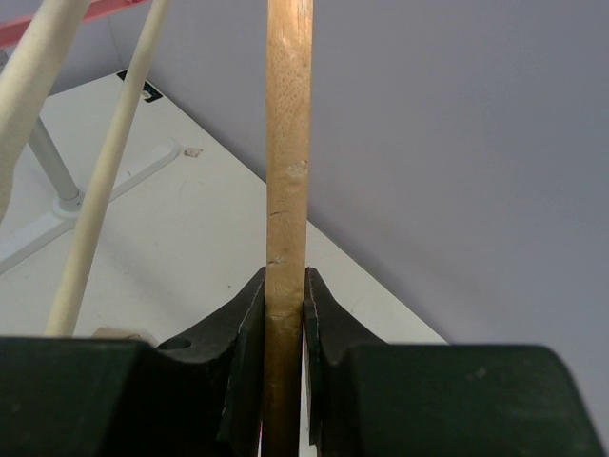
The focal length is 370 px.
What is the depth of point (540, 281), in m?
0.38
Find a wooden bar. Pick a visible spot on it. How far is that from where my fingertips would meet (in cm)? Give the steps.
Where the fingertips would meet: pixel (289, 275), depth ≈ 14.9 cm
Wooden bar: pixel (290, 16), depth ≈ 9.1 cm
Forward = object depth - fingertip depth = 9.1 - 14.9 = -5.8 cm
Right of the fingertips ≈ 0.3 cm
Down from the fingertips ≈ -7.0 cm
Distance = √(forward² + right² + down²) = √((-5.8)² + 0.3² + (-7.0)²) = 9.1 cm
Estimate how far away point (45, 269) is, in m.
0.49
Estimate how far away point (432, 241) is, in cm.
45.8
